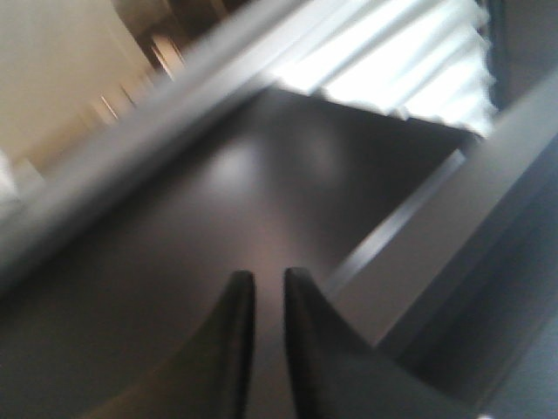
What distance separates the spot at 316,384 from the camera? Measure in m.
0.070 m.
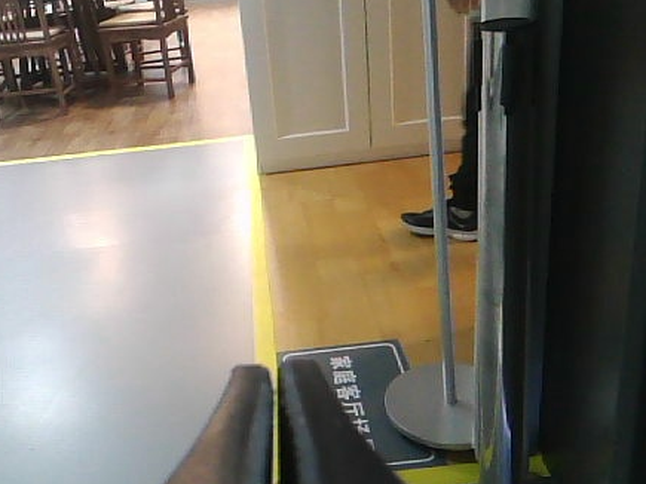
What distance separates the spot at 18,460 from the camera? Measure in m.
1.607 m.
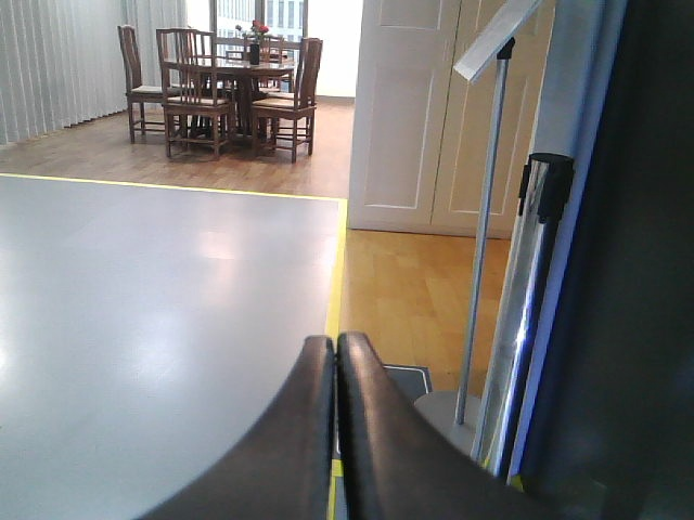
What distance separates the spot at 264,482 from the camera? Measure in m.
0.065 m.
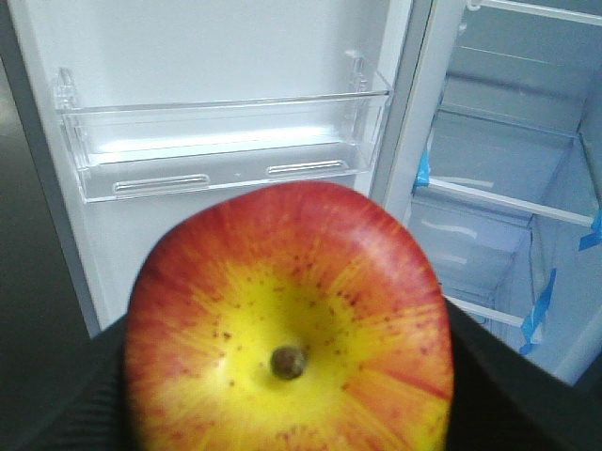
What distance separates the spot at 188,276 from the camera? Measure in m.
0.087 m.
